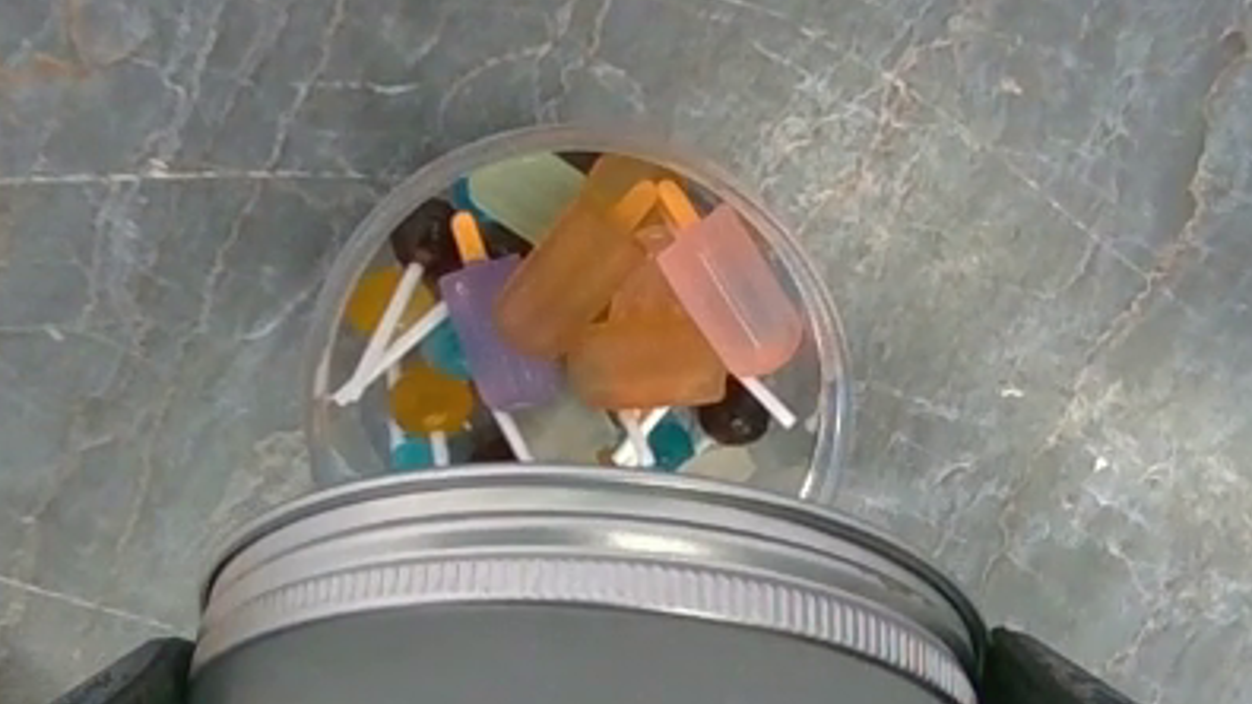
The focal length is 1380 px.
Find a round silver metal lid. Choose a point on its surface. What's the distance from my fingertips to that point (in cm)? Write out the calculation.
Where the fingertips would meet: at (590, 658), depth ≈ 14.9 cm
Round silver metal lid: at (553, 664), depth ≈ 11.5 cm
Ahead = object depth - fingertip depth = 11.5 - 14.9 = -3.4 cm
Right of the fingertips ≈ -0.3 cm
Down from the fingertips ≈ -0.4 cm
Total distance = √(ahead² + right² + down²) = √((-3.4)² + (-0.3)² + (-0.4)²) = 3.4 cm
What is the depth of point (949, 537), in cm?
27.3
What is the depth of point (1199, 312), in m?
0.265
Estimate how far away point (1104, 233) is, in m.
0.260
